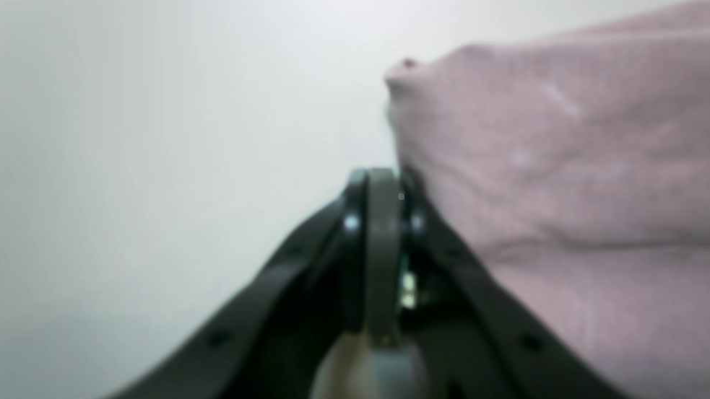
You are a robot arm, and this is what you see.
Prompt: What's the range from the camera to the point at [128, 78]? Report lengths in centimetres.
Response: around 12.0 cm

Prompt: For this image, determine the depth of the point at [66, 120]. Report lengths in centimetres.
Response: around 12.5 cm

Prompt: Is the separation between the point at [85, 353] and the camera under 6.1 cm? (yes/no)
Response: no

